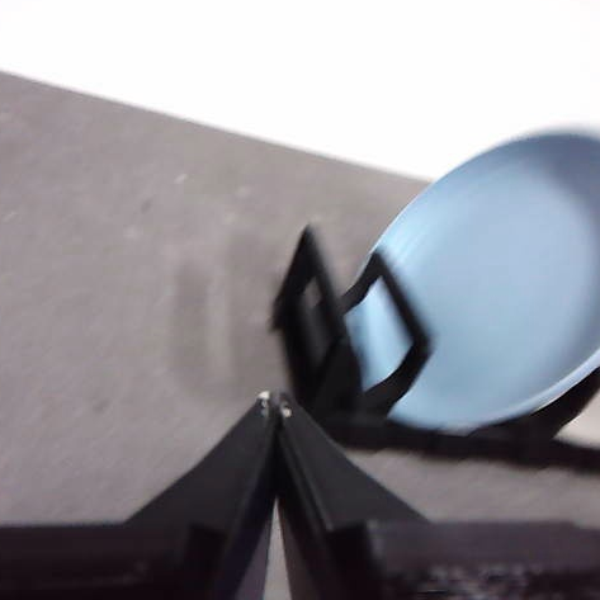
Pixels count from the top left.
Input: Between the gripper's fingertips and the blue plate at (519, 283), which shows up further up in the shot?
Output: In the shot, the blue plate at (519, 283) appears further up.
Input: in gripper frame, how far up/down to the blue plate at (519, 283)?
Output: It's 44 mm down.
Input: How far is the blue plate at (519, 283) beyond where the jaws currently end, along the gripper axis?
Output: I'd say 218 mm.
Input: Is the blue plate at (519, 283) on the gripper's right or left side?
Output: The blue plate at (519, 283)? right.
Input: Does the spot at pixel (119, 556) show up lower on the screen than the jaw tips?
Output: Yes.
